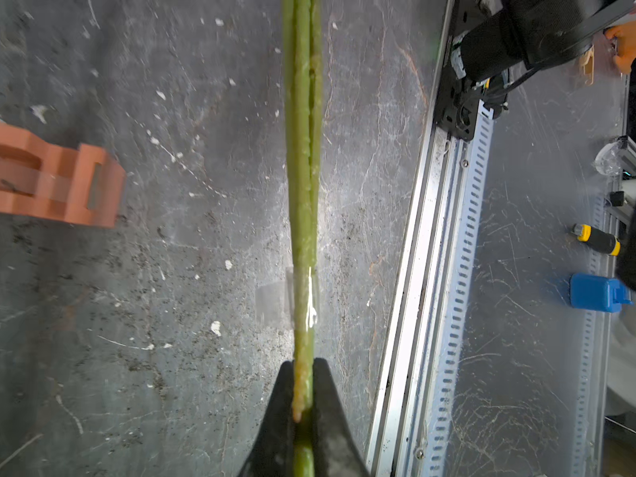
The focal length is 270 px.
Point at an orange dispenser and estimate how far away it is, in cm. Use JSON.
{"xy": [23, 176], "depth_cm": 14.7}
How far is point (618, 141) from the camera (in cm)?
53.5
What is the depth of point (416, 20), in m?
0.343
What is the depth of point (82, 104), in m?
0.198
